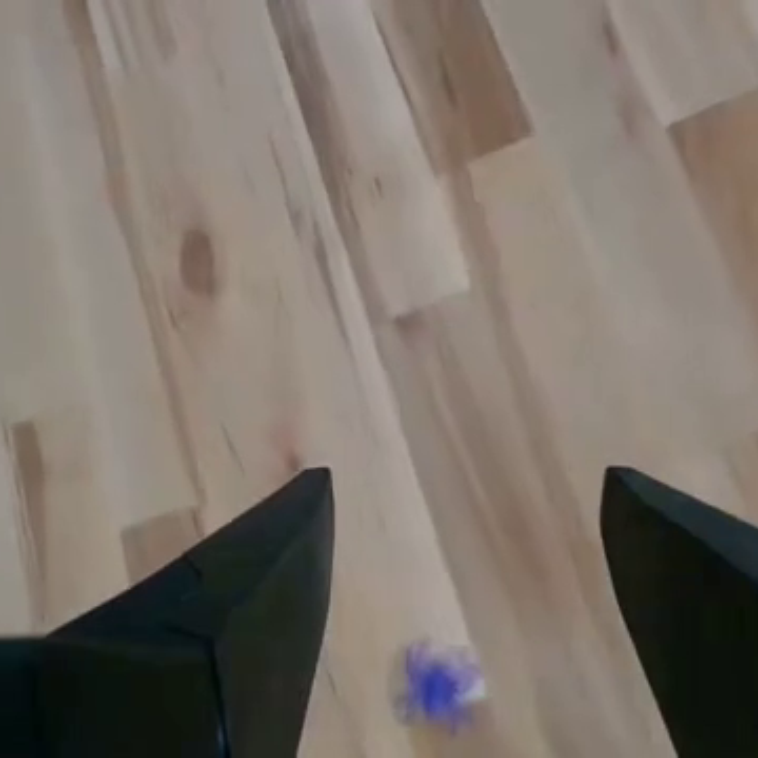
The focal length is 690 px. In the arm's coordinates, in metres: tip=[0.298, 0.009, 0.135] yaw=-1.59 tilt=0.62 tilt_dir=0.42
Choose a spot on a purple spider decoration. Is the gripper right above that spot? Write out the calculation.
Purple spider decoration: pixel (445, 681)
Where the gripper would land: (560, 505)
Offset right in the picture ≈ -0.043 m
Offset up in the picture ≈ -0.062 m
Picture right, in the arm's axes = (cos(yaw), sin(yaw)) = (cos(-1.59), sin(-1.59)) = (-0.019, -1.000)
Picture up, in the arm's axes = (-sin(yaw), cos(yaw)) = (1.000, -0.019)
Move = offset right × picture right + offset up × picture up = -0.043 × (-0.019, -1.000) + (-0.062) × (1.000, -0.019) = (-0.061, 0.044) m
New position = tip + move = (0.298, 0.009) + (-0.061, 0.044) = (0.237, 0.053) m
Distance to move = √((-0.061)² + 0.044²) = 0.075 m
Lined up (within 0.02 m)? 0.075 ≥ 0.02, so no
